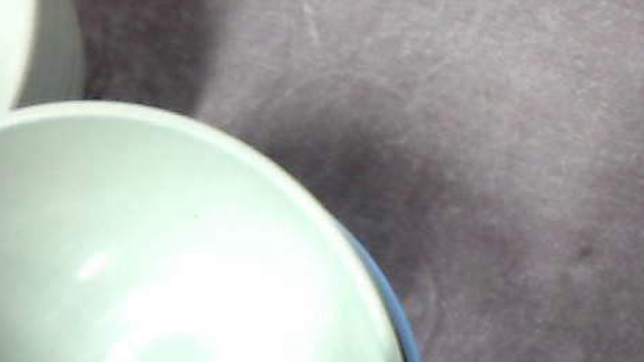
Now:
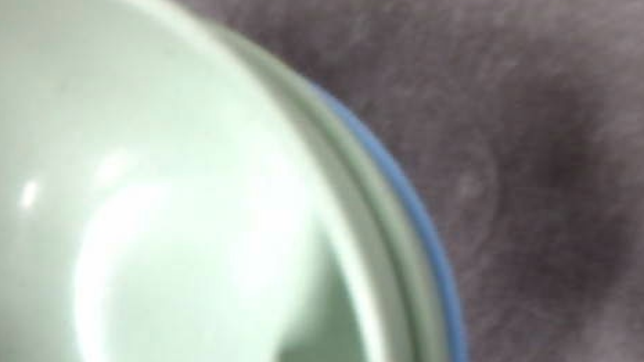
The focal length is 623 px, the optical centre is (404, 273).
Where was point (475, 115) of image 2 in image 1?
[422, 248]
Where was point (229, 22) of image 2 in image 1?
hidden
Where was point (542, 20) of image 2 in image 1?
[483, 179]
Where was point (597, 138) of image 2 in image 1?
[520, 280]
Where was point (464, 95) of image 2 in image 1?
[415, 230]
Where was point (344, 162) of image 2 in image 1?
moved
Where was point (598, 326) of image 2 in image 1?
out of view
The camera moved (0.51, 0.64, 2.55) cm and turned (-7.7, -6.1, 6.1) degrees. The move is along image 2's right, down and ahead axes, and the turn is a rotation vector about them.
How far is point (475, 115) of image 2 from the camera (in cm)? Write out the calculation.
Same point in image 1: (422, 248)
Lens distortion: small
Corrected for the turn = (422, 248) rotated by (7.7, 6.1, -6.1) degrees = (482, 157)
Shift in y = 157 - 115 = 42 px
Pixels from centre = 157 - 273 = -116 px
Depth = (focal length * move down - pixels from centre * move ahead) / shift = (623 * 0.64 - (-116) * 2.55) / 42 = (398.72 - (-295.8)) / 42 = 694.52 / 42 = 16.5 cm
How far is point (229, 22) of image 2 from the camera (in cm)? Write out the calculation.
Same point in image 1: hidden, so can't triangulate
Depth: about 18.6 cm
